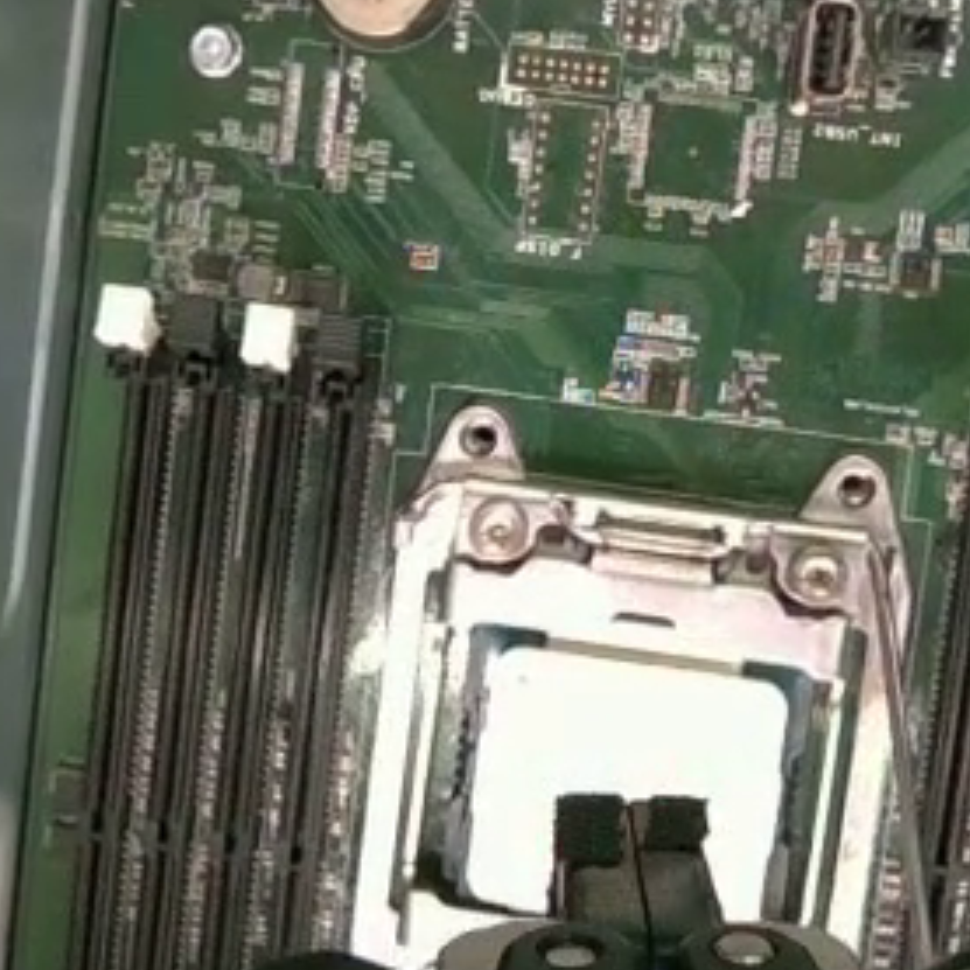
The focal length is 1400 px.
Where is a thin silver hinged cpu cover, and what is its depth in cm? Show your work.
Location: (407, 674)
Endpoints: (374, 702), (903, 675)
Size in pixels = √((903 − 374)² + (702 − 675)²) = 530 px
Real size ≈ 7.8 cm
Distance = focal length × real size ÷ size in pixels = 1400 × 7.8 ÷ 530 = 20.6 cm
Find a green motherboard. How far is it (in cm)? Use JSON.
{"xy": [670, 162], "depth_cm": 20.5}
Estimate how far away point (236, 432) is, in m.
0.206
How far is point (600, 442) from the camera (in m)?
0.206
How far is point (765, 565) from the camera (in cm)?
20.0
